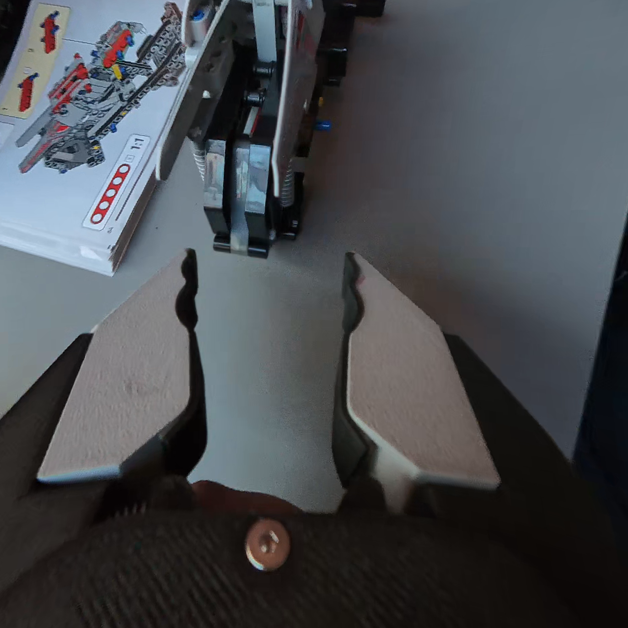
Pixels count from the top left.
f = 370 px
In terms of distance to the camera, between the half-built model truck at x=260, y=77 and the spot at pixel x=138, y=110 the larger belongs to the spot at pixel x=138, y=110.
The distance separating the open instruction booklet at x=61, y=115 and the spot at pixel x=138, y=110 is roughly 0.050 m.
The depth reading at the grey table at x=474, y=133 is 0.205 m.
